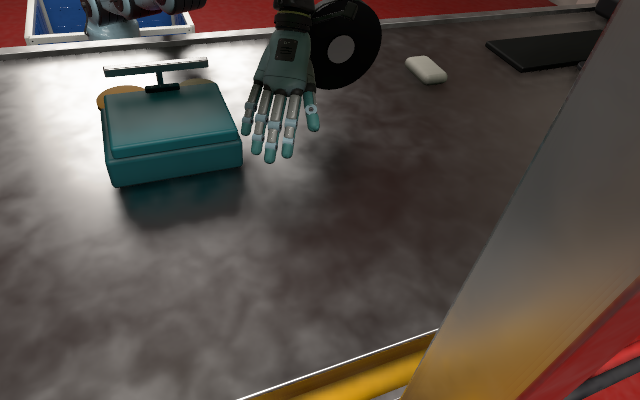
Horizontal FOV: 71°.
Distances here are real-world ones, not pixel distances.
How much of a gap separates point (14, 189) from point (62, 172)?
73 mm

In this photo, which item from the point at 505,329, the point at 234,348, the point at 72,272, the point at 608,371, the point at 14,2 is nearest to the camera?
the point at 505,329

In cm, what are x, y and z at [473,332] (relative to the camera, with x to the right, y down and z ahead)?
(10.9, 9.4, 31.9)

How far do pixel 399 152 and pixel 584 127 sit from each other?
685 millimetres

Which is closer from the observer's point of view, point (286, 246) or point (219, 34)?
point (286, 246)

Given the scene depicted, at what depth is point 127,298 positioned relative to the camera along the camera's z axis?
1.967 feet

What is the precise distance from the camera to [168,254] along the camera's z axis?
0.66m

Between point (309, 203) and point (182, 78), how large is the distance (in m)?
0.47

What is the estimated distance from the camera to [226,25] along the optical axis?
10.700 feet

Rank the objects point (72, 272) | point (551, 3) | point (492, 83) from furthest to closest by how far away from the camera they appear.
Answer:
point (551, 3)
point (492, 83)
point (72, 272)

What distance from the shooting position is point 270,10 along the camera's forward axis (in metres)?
3.53

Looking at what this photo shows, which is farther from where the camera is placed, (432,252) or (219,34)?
(219,34)

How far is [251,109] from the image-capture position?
75.6 cm

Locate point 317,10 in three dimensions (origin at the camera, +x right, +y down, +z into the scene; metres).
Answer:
(-0.004, -0.334, 0.790)

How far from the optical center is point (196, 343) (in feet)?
1.85

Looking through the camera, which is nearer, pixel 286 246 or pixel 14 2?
pixel 286 246

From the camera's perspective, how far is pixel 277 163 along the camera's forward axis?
0.83 metres

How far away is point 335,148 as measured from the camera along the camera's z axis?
2.877 feet

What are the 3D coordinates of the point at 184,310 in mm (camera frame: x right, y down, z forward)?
(-180, 147, 595)

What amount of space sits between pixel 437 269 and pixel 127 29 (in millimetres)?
1275

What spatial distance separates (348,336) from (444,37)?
101.7cm

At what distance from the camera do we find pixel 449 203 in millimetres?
796

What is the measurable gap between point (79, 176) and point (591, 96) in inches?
30.04
